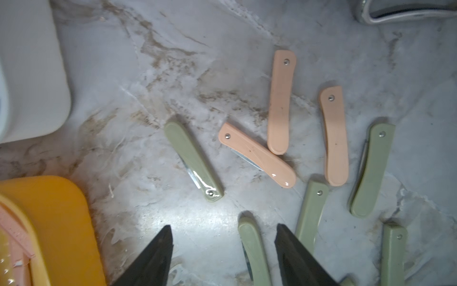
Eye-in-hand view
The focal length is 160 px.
how far is the hand from the loose fruit knives at the finger tips
Use centimetres. Reply in plain English. Answer: Something like 12.7 centimeters.
